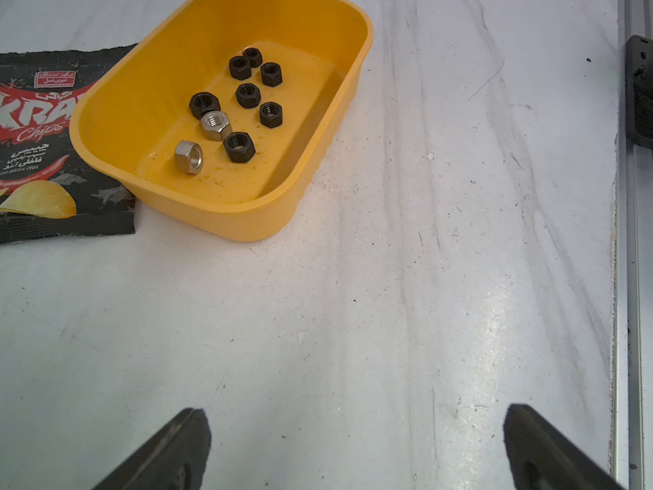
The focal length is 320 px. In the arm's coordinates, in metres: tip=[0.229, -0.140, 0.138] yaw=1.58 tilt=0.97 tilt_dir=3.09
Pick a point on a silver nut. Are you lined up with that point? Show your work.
Silver nut: pixel (189, 157)
Where the gripper would land if lowered straight down: (327, 419)
Gap right in the image ≈ -0.116 m
Gap up in the image ≈ 0.172 m
Image right, in the arm's axes = (cos(yaw), sin(yaw)) = (cos(1.58), sin(1.58)) = (-0.009, 1.000)
Image up, in the arm's axes = (-sin(yaw), cos(yaw)) = (-1.000, -0.009)
Move = gap right × image right + gap up × image up = -0.116 × (-0.009, 1.000) + 0.172 × (-1.000, -0.009) = (-0.171, -0.118) m
New position = tip + move = (0.229, -0.140) + (-0.171, -0.118) = (0.058, -0.258) m
Length of the move = √((-0.171)² + (-0.118)²) = 0.208 m
Lined up (within 0.02 m)? 0.208 ≥ 0.02, so no
